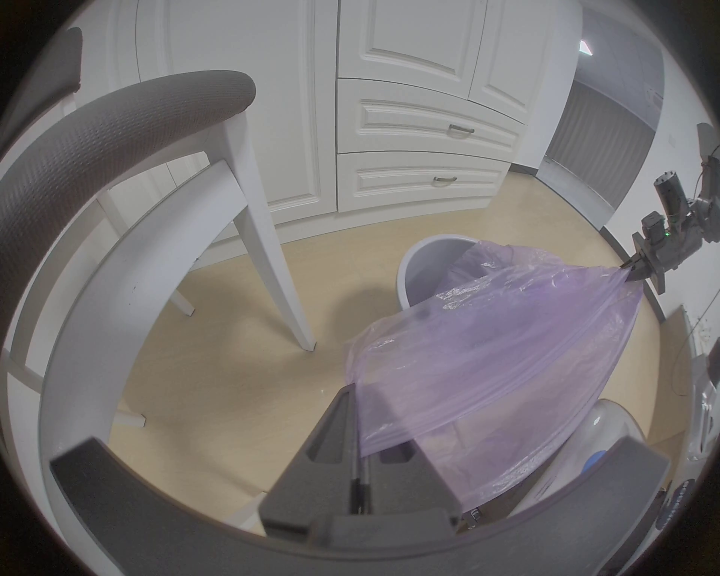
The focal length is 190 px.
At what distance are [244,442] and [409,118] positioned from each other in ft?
2.76

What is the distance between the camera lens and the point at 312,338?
38.4 centimetres

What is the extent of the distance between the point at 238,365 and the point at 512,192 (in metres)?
1.75

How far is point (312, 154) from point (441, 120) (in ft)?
1.26

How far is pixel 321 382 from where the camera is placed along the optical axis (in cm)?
37.1

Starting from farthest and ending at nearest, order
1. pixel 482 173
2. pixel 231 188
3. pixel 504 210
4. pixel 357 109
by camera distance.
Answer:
pixel 504 210 > pixel 482 173 > pixel 357 109 > pixel 231 188

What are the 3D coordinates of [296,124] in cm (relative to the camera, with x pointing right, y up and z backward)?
(-14.0, 36.4, -33.8)

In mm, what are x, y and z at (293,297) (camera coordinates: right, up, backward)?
(-91, -11, -256)

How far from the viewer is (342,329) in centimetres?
44.5

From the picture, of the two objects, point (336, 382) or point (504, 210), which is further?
point (504, 210)

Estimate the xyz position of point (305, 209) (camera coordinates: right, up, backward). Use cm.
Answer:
(-15.9, 22.9, -52.6)

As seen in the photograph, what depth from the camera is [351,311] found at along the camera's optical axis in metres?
0.47

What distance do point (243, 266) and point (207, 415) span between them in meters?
0.42

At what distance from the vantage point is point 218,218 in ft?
0.34

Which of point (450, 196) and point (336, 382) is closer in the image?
point (336, 382)

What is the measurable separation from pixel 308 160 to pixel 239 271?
0.37 m

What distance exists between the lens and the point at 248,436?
0.954 feet

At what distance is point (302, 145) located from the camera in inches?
15.07

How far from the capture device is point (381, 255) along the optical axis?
23.33 inches

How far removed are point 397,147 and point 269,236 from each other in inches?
19.46

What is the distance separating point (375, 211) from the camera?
639mm

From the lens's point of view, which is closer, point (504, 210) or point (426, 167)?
point (426, 167)

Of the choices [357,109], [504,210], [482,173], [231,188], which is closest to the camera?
[231,188]
